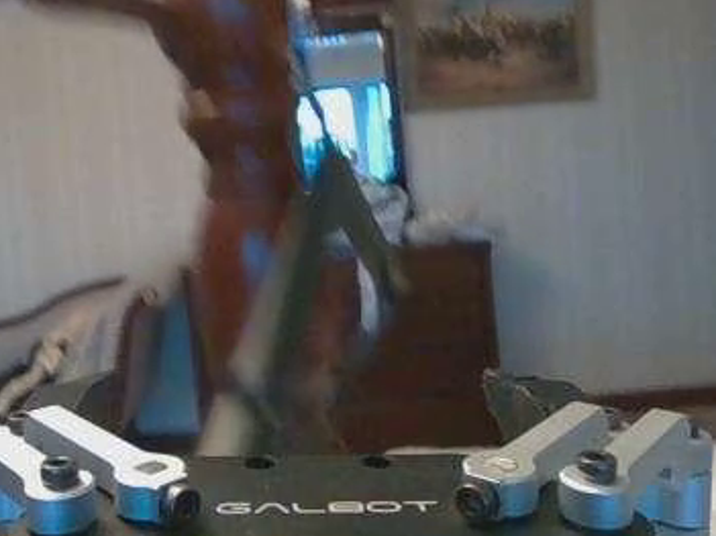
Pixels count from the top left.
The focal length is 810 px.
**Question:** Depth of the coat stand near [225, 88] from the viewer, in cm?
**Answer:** 43.0 cm.

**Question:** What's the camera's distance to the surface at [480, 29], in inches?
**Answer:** 136.3 in.

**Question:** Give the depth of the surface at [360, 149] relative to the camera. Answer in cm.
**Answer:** 344.9 cm.

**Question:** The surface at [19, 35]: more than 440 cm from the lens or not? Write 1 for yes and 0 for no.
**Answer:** 0

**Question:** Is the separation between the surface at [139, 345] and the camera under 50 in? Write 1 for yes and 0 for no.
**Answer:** 0

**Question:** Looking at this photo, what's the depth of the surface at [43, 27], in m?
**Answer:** 3.275 m.

